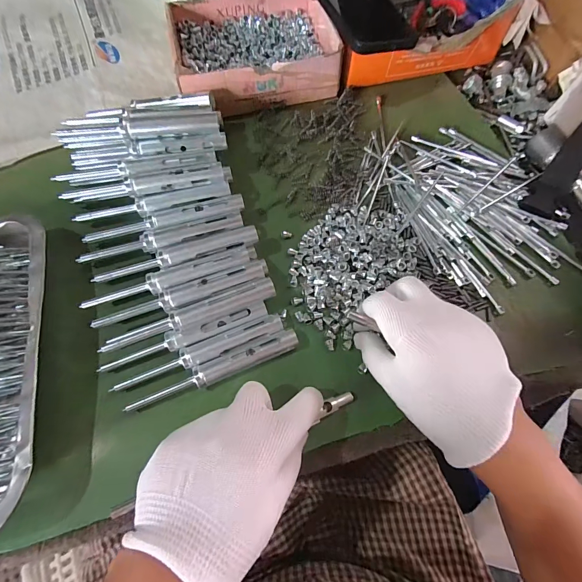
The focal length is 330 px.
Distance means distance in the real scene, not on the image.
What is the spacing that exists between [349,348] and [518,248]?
0.625 ft

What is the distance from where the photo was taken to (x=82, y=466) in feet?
0.843

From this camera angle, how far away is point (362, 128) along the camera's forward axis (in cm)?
37.3

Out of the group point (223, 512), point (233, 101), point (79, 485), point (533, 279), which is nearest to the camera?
point (223, 512)

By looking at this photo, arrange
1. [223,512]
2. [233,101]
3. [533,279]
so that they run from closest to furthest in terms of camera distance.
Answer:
[223,512] < [533,279] < [233,101]

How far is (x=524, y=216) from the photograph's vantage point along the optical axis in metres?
0.323

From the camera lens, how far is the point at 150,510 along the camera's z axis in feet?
0.608

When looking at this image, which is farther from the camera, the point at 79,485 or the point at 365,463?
the point at 365,463

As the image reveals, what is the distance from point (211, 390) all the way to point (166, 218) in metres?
0.159

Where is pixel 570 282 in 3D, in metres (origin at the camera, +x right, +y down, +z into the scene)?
(0.254, -0.008, 0.304)

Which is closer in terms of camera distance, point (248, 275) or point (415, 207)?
point (248, 275)

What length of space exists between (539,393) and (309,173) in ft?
0.943

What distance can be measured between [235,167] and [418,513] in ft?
1.406

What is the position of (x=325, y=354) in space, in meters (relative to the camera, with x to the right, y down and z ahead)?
(0.030, 0.055, 0.290)

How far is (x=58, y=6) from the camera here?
1.437 feet

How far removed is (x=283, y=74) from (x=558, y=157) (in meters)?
0.282

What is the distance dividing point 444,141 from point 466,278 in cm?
16.1

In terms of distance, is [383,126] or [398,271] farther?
[383,126]

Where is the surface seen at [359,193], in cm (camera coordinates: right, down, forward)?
(7.0, -10.0, 34.6)

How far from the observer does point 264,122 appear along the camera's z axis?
1.234 ft

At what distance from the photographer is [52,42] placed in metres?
0.423

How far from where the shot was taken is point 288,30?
15.95 inches

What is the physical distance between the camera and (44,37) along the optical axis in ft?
1.399
